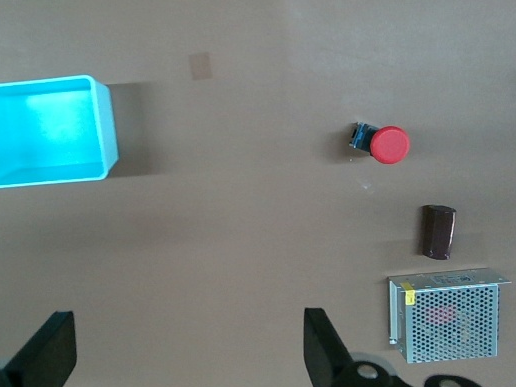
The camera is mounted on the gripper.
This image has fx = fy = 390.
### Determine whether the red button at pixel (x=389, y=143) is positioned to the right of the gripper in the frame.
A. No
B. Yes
B

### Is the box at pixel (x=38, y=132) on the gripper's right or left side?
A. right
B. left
B

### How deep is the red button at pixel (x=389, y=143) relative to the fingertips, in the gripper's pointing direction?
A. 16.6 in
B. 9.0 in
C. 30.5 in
B

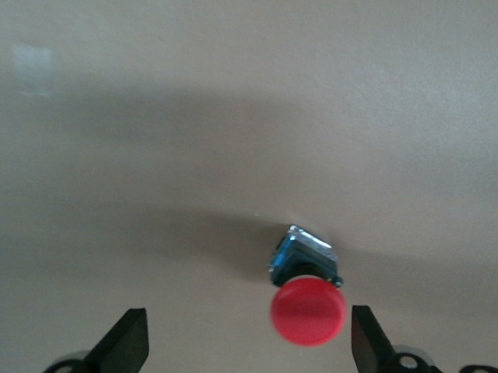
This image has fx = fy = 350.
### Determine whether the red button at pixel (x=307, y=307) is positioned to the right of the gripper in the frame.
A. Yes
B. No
A

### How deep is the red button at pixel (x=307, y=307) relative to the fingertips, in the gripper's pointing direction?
0.3 in

